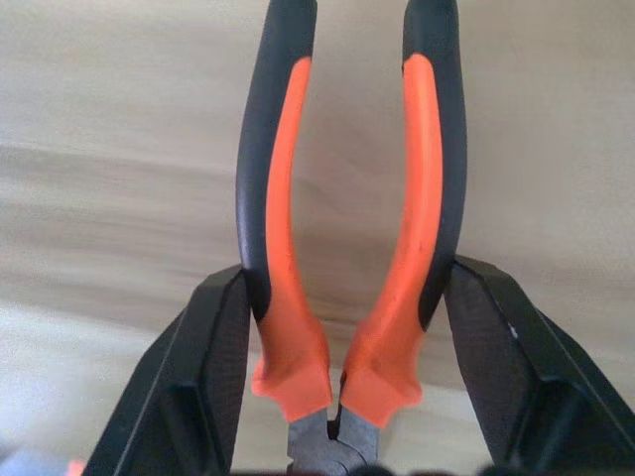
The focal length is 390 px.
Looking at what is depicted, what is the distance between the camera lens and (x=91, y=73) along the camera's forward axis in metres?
0.135

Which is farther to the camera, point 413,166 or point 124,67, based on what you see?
point 124,67

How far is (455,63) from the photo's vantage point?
0.084 metres

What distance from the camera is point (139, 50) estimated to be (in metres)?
0.133

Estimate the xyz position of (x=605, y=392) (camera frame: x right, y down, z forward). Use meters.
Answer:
(0.046, 0.025, 0.060)

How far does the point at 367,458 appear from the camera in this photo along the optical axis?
0.320 ft

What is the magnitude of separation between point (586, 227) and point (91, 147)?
16.5cm

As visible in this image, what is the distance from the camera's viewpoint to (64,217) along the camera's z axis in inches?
5.42

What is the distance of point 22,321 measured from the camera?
141 millimetres

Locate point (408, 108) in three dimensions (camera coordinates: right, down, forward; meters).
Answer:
(0.021, -0.027, 0.083)

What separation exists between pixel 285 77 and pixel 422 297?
0.185 ft

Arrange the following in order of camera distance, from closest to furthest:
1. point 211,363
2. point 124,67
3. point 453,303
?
point 211,363 < point 453,303 < point 124,67

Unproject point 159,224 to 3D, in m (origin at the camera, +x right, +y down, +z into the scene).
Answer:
(-0.052, -0.004, 0.133)

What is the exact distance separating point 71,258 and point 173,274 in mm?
39

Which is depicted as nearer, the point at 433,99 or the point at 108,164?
the point at 433,99

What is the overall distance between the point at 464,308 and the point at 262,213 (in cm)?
4.8

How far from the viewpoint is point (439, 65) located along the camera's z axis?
0.083 m

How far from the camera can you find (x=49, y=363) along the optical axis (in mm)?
141

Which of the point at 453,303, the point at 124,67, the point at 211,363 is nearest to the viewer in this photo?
the point at 211,363

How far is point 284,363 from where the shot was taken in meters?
0.091

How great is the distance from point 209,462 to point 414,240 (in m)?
0.058

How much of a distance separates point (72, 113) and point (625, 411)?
0.168m
